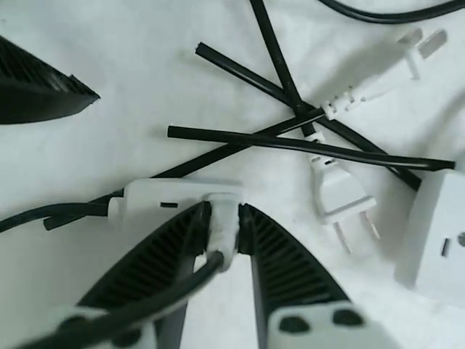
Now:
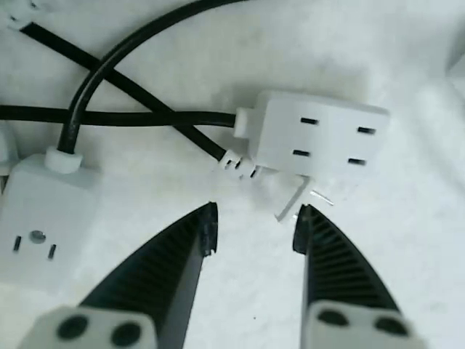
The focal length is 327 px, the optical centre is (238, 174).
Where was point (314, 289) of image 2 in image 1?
on the gripper
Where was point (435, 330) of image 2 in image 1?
out of view
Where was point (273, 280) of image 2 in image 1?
out of view
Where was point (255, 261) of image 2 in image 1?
out of view
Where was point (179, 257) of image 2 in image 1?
on the gripper
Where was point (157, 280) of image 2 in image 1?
on the gripper
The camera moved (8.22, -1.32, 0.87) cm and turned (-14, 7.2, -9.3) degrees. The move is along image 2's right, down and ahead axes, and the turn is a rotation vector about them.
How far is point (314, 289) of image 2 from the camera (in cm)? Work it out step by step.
Same point in image 1: it moves with the camera, so can't triangulate
Depth ≈ 8.8 cm
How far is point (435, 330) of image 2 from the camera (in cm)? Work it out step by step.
Same point in image 1: out of view, so can't triangulate
Depth ≈ 18.0 cm
